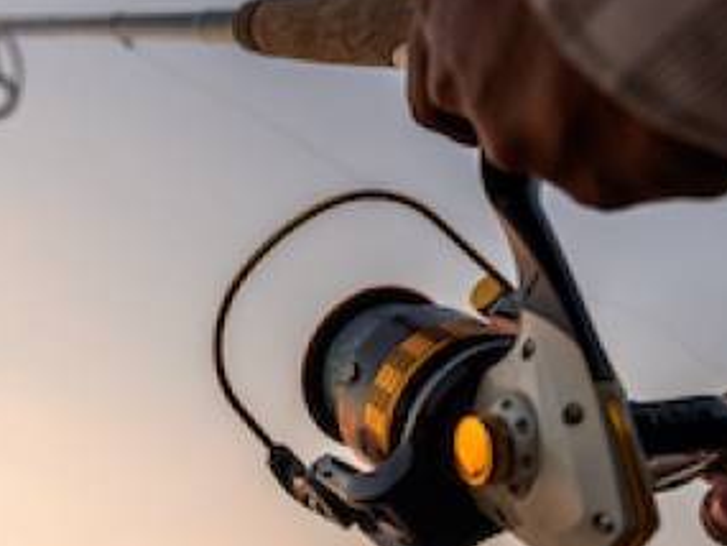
What distance is the cork rod handle from the camera at in millimetres?
Approx. 1007 millimeters
which one is more distant pixel (542, 276) or pixel (309, 358)
Pixel (309, 358)
Determine whether pixel (593, 412) is positioned at a distance of less than 1400 millimeters from the camera. Write 1 for yes and 0 for no.
1
How far apart, point to point, are pixel (593, 412) and the cork rod handle at (330, 26) in millimetres?
Approx. 213 millimeters
Does pixel (621, 519) fall at a range of less than 500 millimeters from the camera? Write 1 for yes and 0 for no.
0
